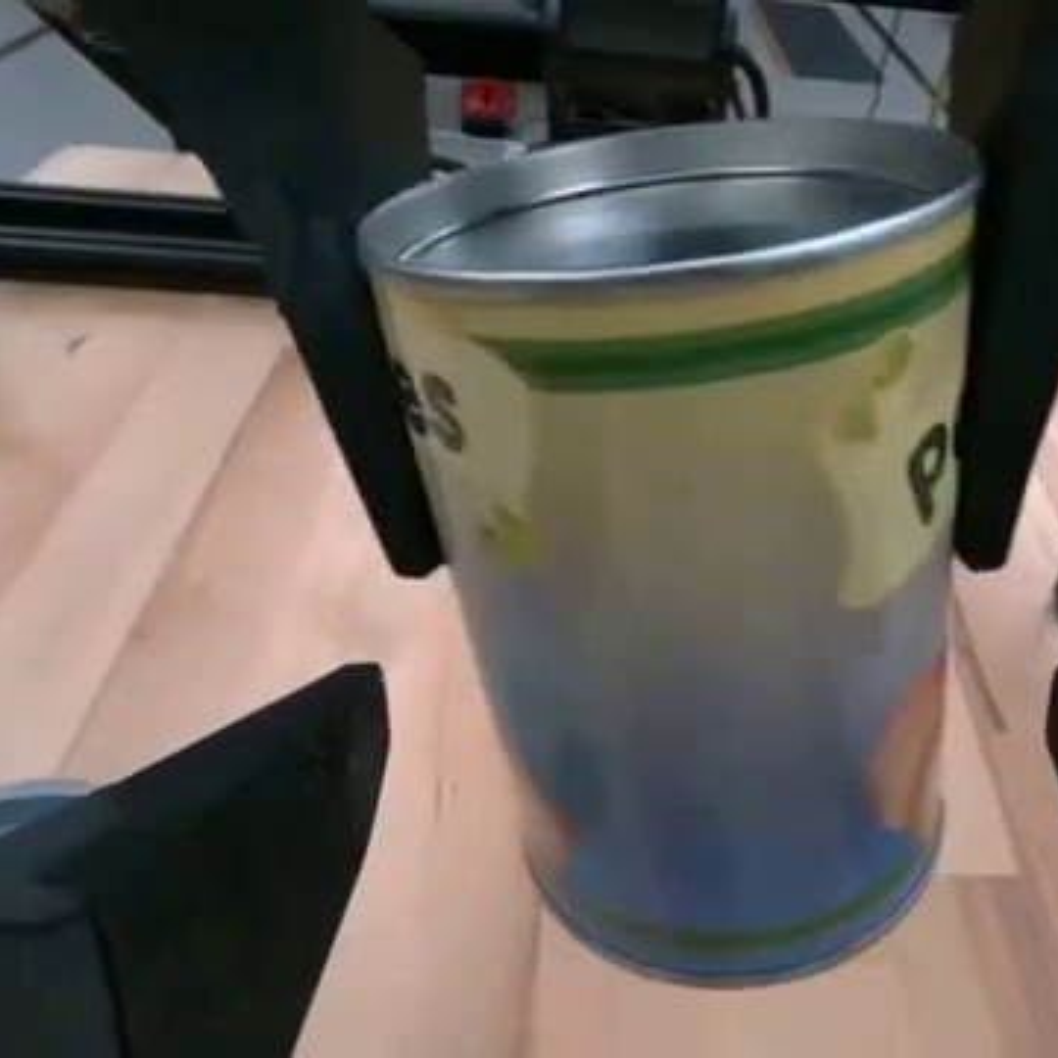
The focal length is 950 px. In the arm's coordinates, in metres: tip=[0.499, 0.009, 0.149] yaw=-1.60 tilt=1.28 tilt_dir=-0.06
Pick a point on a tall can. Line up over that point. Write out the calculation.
Tall can: at (695, 530)
Where the gripper would land: (734, 695)
Error right in the picture ≈ -0.008 m
Error up in the picture ≈ -0.005 m (as if seen from straight overhead; perspective puts the point's pixel above the landing spot)
Picture right, in the arm's axes = (cos(yaw), sin(yaw)) = (cos(-1.60), sin(-1.60)) = (-0.029, -1.000)
Picture up, in the arm's axes = (-sin(yaw), cos(yaw)) = (1.000, -0.029)
Move = error right × picture right + error up × picture up = -0.008 × (-0.029, -1.000) + (-0.005) × (1.000, -0.029) = (-0.005, 0.008) m
Target = tip + move = (0.499, 0.009) + (-0.005, 0.008) = (0.494, 0.017) m
Distance to move = √((-0.005)² + 0.008²) = 0.009 m
Lined up before moving (within 0.02 m)? 0.009 < 0.02, so yes
